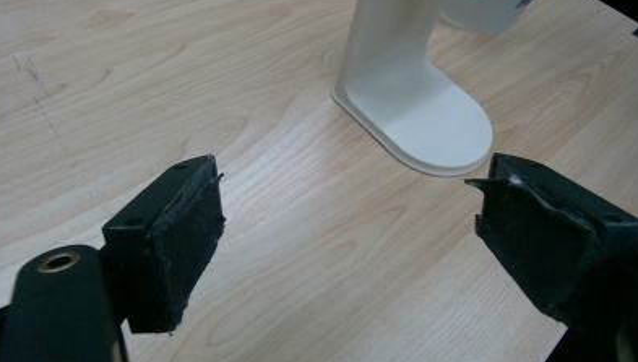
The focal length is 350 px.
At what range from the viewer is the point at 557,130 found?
324mm

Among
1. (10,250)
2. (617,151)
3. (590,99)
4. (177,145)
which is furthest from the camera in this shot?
(590,99)

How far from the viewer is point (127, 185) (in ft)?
0.77

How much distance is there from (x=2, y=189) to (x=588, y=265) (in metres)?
0.29

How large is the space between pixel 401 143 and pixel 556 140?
0.16 m

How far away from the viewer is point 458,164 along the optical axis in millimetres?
270

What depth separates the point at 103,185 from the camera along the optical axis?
23.2 centimetres

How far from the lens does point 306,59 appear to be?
1.082ft

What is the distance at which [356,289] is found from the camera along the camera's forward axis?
0.711ft

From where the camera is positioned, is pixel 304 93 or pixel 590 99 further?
pixel 590 99

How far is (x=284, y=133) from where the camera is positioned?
27.7cm

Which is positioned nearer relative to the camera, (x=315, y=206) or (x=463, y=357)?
(x=463, y=357)

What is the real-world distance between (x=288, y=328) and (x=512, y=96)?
0.30m

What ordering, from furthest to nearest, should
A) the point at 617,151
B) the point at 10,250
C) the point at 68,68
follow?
the point at 617,151
the point at 68,68
the point at 10,250

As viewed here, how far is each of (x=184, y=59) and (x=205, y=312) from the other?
0.707ft

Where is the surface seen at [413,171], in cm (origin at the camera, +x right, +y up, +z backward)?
(7.4, 0.8, -27.4)

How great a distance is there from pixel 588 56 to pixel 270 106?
0.38 metres

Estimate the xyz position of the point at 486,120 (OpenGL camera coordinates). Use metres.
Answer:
(0.145, 0.052, -0.301)

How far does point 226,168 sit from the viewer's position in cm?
25.2

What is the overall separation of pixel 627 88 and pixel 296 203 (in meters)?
0.40

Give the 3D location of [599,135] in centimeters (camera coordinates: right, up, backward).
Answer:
(27.0, 4.4, -32.9)

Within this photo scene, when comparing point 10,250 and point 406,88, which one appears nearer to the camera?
point 10,250

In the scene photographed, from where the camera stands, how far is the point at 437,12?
0.939ft
